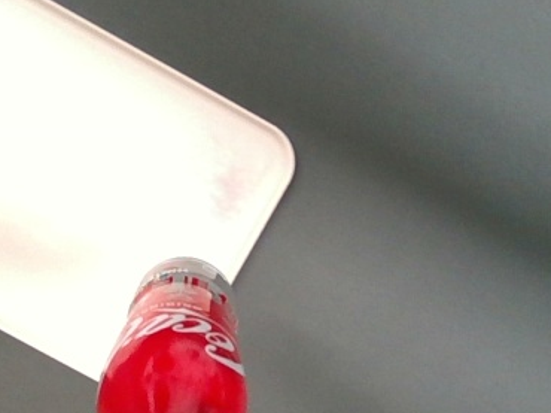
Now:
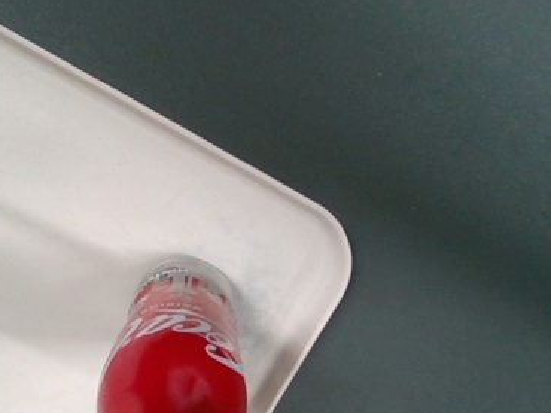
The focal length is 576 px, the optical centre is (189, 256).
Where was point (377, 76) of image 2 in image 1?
[308, 48]
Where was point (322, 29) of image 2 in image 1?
[274, 20]
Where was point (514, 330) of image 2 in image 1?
[398, 208]
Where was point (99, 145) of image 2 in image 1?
[139, 91]
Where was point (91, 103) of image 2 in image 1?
[135, 66]
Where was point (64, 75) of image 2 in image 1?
[119, 48]
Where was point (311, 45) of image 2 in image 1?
[268, 30]
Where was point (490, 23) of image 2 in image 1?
[376, 15]
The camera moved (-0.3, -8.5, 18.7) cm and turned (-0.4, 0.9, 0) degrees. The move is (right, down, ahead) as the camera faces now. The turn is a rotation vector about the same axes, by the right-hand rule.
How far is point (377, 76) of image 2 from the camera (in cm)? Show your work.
Match in image 1: (308, 48)
Lens distortion: small
Without the rotation = (308, 48) rotated by (0.4, -0.9, 0) degrees = (299, 44)
Parallax in x = 299 - 377 = -78 px
Pixels from centre = 299 - 189 = 110 px
Depth = (focal length × move right - pixels from centre × move ahead) / parallax = (576 × (-0.3) - 110 × 18.7) / (-78) = (-172.8 - 2057) / (-78) = -2229.8 / (-78) = 28.6 cm
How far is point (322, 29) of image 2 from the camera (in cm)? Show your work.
Match in image 1: (274, 20)
Lens distortion: small
Without the rotation = (274, 20) rotated by (0.4, -0.9, 0) degrees = (265, 16)
Parallax in x = 265 - 322 = -57 px
Pixels from centre = 265 - 189 = 76 px
Depth = (focal length × move right - pixels from centre × move ahead) / parallax = (576 × (-0.3) - 76 × 18.7) / (-57) = (-172.8 - 1421.2) / (-57) = -1594 / (-57) = 28.0 cm
